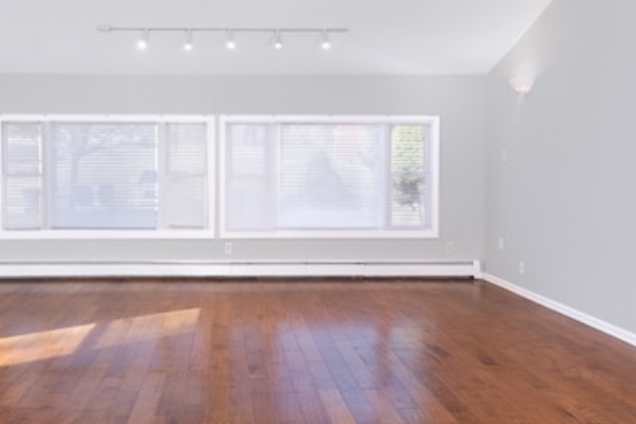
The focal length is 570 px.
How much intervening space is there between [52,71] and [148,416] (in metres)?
4.62

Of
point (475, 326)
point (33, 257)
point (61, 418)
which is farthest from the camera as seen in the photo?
point (33, 257)

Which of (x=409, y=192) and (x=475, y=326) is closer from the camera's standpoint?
(x=475, y=326)

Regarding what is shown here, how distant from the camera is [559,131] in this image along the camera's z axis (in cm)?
521

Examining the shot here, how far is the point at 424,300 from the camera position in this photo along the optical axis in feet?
18.4

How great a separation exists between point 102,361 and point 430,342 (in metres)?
2.29

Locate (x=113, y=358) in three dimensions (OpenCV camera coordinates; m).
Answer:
(-1.34, 0.96, 3.59)

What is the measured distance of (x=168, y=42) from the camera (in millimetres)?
5626

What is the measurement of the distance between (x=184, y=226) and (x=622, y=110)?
4.40m

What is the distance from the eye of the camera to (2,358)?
3505mm

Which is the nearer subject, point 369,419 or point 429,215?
point 369,419

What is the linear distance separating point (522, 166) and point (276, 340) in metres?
3.19

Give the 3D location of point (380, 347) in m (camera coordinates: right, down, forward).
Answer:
(0.43, 0.95, 4.05)

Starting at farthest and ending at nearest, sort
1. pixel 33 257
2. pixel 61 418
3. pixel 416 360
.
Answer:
pixel 33 257, pixel 416 360, pixel 61 418

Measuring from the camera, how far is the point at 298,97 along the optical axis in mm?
6441

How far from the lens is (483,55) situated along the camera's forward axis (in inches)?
247

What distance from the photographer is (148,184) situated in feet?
21.1

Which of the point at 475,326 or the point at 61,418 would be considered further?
the point at 475,326

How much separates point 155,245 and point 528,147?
4.03 m

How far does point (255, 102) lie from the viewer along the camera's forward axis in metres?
6.37

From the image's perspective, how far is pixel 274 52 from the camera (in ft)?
19.5

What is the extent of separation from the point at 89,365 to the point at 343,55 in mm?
4115

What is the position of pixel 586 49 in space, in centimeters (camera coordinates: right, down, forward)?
(214, -131, 482)
